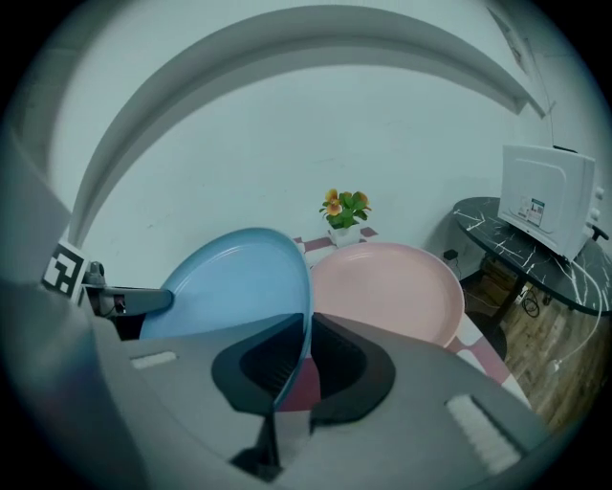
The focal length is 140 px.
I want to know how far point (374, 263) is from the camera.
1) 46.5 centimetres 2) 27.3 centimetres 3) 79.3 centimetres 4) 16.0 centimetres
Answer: 2
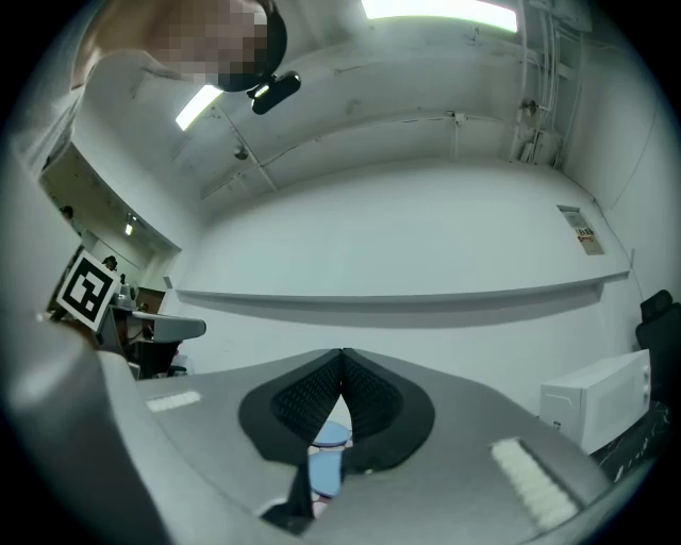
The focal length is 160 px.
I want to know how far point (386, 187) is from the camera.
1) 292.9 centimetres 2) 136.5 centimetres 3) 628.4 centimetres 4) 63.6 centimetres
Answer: 2
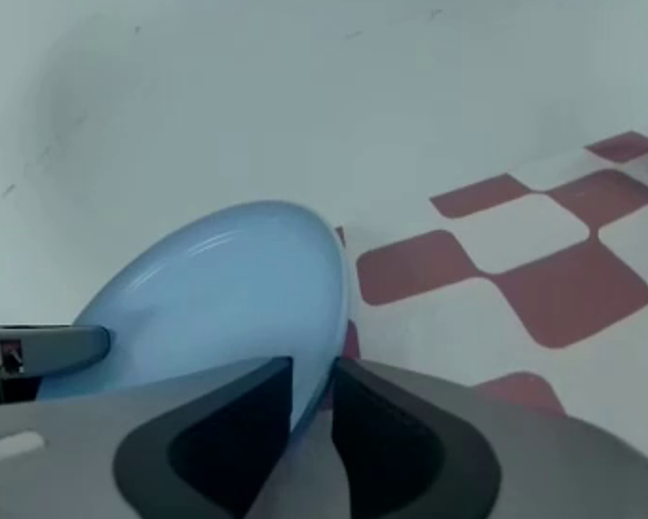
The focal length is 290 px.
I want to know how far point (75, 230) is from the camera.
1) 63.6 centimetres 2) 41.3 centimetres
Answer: 2
